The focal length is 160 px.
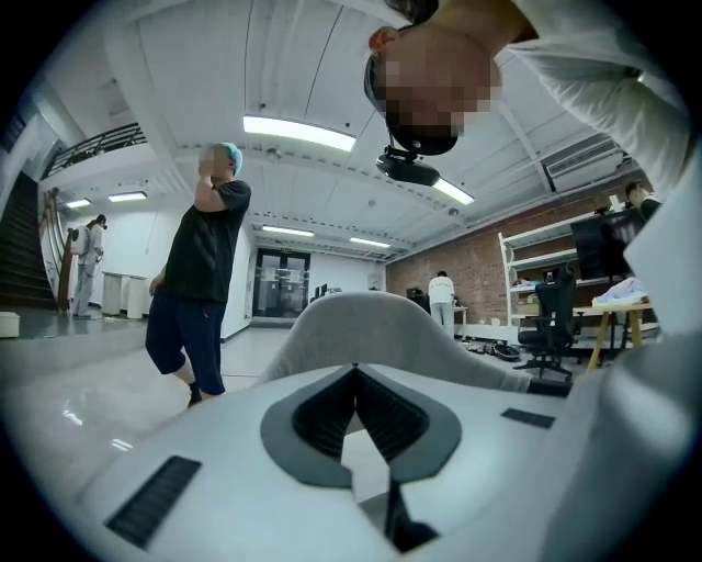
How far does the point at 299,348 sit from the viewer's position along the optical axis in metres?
0.239

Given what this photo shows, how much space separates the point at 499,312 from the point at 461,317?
3.069 ft

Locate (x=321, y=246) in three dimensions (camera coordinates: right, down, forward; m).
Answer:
(-0.853, -1.062, 4.796)

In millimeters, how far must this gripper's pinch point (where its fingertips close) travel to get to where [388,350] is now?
211

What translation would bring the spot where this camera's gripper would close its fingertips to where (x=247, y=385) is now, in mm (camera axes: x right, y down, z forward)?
(-997, 944, 1164)

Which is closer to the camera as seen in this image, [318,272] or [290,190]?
[290,190]

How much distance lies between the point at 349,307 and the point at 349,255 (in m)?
4.893

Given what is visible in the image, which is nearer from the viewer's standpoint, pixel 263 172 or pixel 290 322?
pixel 263 172

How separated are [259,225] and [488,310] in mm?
5893

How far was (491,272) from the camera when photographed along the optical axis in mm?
2883

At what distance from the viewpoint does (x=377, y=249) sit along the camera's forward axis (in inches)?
198.79

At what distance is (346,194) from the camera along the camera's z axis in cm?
300.4

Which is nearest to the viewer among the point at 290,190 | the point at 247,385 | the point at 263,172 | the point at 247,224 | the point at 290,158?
the point at 247,385

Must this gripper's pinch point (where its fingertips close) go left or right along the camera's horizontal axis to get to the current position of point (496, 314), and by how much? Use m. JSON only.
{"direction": "right", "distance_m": 3.028}

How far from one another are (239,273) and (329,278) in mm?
2470

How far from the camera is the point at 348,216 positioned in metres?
3.810

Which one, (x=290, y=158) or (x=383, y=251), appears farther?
(x=383, y=251)

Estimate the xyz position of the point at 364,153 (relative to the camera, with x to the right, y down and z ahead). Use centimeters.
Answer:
(20.1, -183.9, 199.2)

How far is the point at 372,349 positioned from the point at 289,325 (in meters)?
4.581

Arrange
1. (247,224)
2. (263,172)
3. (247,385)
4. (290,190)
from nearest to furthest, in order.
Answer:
(247,385)
(263,172)
(290,190)
(247,224)

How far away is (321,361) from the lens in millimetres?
249

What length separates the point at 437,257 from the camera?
4292 mm

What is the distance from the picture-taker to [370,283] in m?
5.397

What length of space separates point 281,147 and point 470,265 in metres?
4.347

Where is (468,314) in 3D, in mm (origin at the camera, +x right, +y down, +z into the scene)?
(2775, 762, 3348)

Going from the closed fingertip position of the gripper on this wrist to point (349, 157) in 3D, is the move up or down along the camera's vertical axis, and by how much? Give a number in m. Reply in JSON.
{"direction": "up", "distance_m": 1.882}

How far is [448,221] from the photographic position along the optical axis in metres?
3.597
